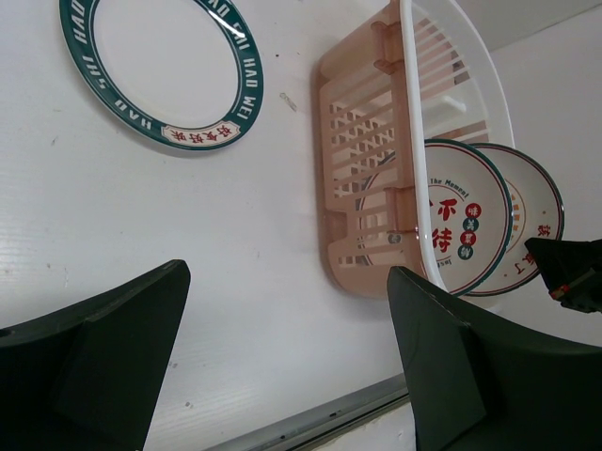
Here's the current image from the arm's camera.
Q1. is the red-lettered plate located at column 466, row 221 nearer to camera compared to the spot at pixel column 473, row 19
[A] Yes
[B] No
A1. A

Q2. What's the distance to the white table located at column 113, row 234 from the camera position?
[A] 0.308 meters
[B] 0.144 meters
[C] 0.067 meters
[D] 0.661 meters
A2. A

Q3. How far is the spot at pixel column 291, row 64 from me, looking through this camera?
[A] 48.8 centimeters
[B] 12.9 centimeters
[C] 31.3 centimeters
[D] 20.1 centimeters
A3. A

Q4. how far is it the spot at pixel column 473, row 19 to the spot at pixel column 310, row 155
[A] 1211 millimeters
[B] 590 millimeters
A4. B

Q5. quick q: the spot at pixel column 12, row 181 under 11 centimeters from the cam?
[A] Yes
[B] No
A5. B

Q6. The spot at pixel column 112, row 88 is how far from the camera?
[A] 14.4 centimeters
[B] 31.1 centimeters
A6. B

